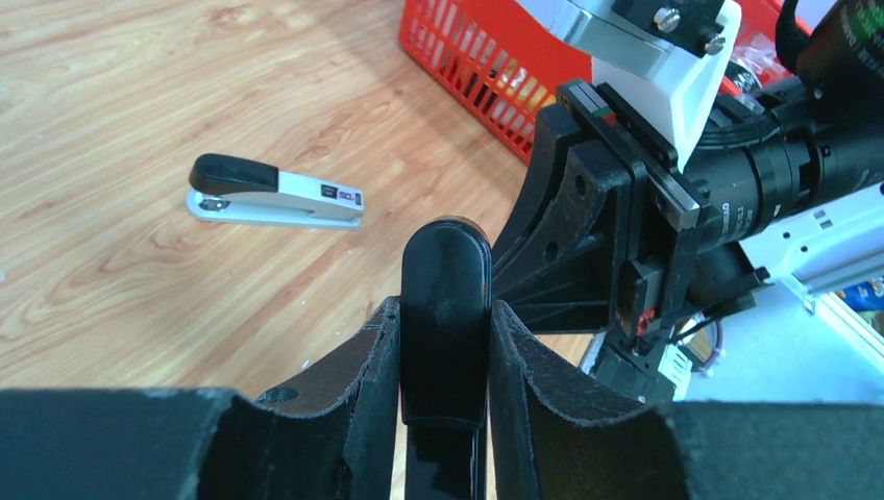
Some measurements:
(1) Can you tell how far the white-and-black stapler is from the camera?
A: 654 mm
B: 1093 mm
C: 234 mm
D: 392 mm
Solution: D
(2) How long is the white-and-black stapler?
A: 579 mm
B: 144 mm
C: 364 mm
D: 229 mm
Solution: B
